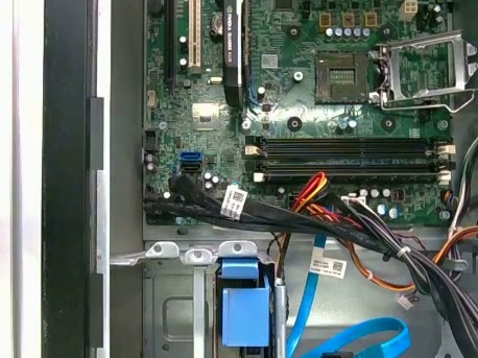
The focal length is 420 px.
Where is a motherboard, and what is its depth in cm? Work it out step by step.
Location: (288, 73)
Edges: (146, 96), (449, 96)
Size in pixels = 449 - 146 = 303 px
Actual size: about 23.5 cm
Distance from the camera = focal length * actual size / size in pixels = 420 * 23.5 / 303 = 32.6 cm
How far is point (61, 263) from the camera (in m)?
0.172
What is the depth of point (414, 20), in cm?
33.2
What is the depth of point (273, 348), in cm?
19.7
